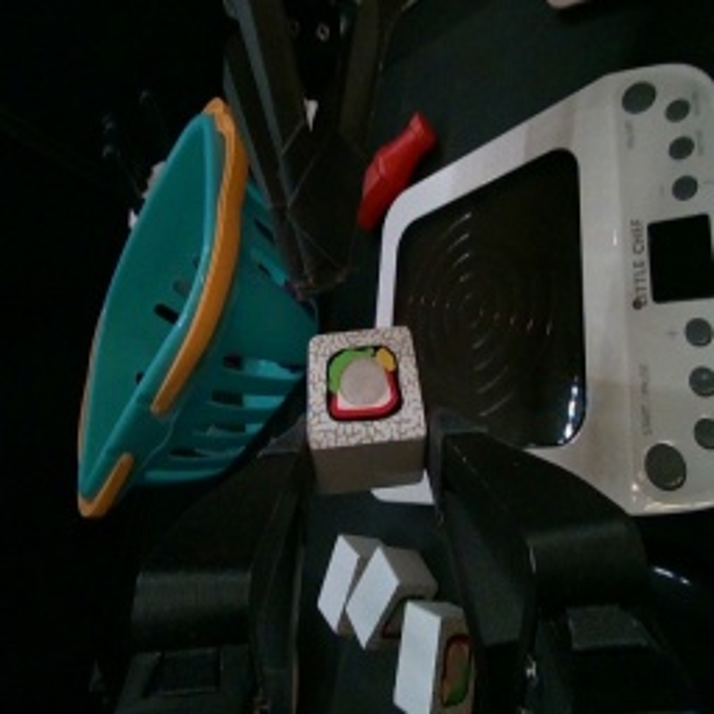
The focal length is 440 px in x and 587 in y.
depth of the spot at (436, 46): 36 centimetres
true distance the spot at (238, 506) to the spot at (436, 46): 36 centimetres
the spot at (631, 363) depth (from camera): 18 centimetres
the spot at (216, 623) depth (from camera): 7 centimetres
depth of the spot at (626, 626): 7 centimetres
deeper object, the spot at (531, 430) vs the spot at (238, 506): The spot at (531, 430)
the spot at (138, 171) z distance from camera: 44 centimetres
